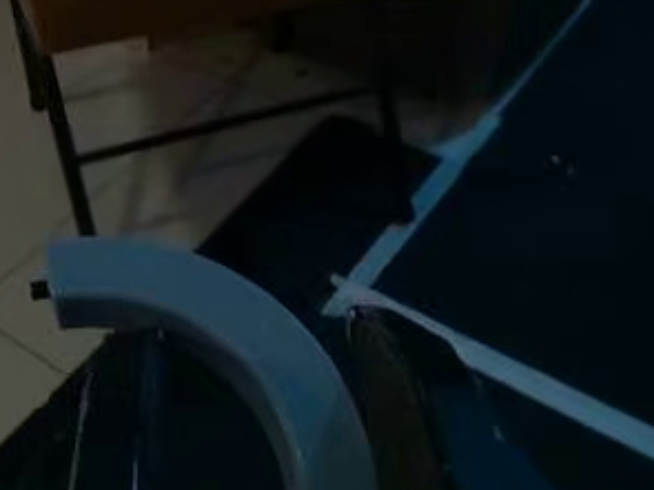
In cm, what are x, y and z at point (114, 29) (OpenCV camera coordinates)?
(-17.4, -17.7, 72.4)

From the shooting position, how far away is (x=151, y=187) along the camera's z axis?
1172 millimetres

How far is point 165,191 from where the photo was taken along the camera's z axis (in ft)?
3.837

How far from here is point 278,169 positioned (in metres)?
1.198

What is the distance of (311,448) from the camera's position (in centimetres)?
9.7

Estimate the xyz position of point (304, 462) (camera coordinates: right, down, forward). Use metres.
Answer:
(-0.002, 0.023, 0.096)

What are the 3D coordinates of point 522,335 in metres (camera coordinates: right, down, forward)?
(0.207, 0.098, 1.023)

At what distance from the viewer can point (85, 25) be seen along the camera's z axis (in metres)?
0.711

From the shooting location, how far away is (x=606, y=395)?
974 mm

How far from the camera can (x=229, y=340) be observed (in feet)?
0.330

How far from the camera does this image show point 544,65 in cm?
138.3

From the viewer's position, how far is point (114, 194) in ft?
3.817
